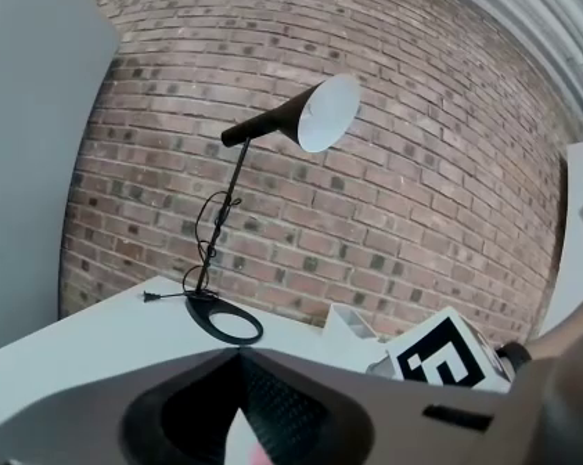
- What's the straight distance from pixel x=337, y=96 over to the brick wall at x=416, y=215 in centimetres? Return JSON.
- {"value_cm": 44.0}
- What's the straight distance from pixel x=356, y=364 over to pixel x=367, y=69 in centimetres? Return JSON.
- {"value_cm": 82.8}
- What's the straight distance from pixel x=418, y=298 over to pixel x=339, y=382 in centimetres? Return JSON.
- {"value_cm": 71.7}
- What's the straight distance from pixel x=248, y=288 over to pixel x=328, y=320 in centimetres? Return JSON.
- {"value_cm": 23.4}
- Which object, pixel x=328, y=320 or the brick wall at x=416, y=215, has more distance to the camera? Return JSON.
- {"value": "brick wall at x=416, y=215"}
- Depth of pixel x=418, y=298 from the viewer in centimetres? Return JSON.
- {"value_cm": 64.5}
